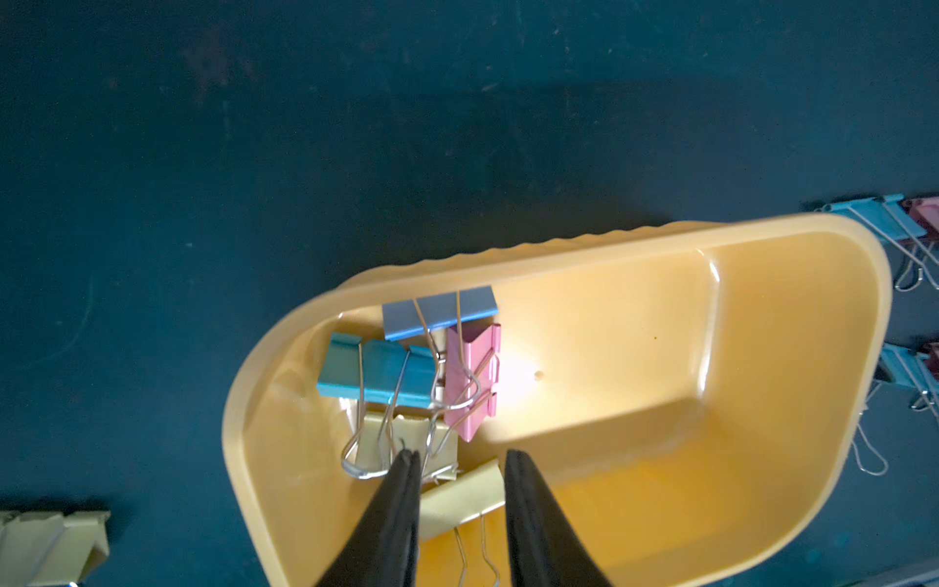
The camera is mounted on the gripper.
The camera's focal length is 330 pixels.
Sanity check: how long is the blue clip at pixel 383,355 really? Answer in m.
0.050

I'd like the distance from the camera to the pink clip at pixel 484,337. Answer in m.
0.155

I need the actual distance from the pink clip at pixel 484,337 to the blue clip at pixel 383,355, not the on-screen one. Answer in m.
0.047

